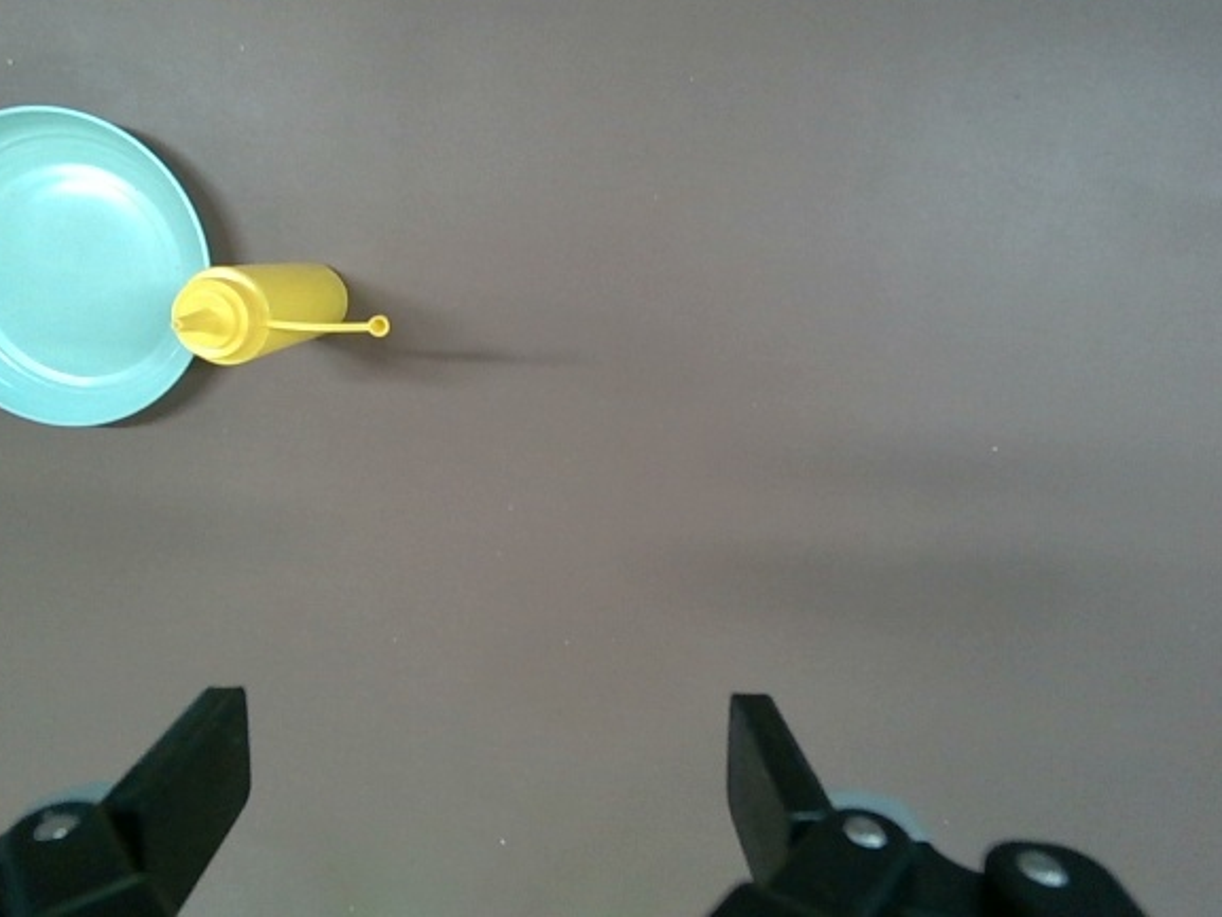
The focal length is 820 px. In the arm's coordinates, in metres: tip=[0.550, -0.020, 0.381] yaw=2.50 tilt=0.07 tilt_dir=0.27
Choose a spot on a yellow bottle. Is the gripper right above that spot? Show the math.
Yellow bottle: pixel (236, 314)
Going straight down, the gripper lands at: (553, 401)
Offset right in the image ≈ -0.146 m
Offset up in the image ≈ 0.068 m
Image right, in the arm's axes = (cos(yaw), sin(yaw)) = (cos(2.50), sin(2.50)) = (-0.801, 0.598)
Image up, in the arm's axes = (-sin(yaw), cos(yaw)) = (-0.598, -0.801)
Move = offset right × image right + offset up × image up = -0.146 × (-0.801, 0.598) + 0.068 × (-0.598, -0.801) = (0.076, -0.142) m
New position = tip + move = (0.550, -0.020) + (0.076, -0.142) = (0.626, -0.162) m
Length of the move = √(0.076² + (-0.142)²) = 0.161 m
Lined up (within 0.02 m)? 0.161 ≥ 0.02, so no
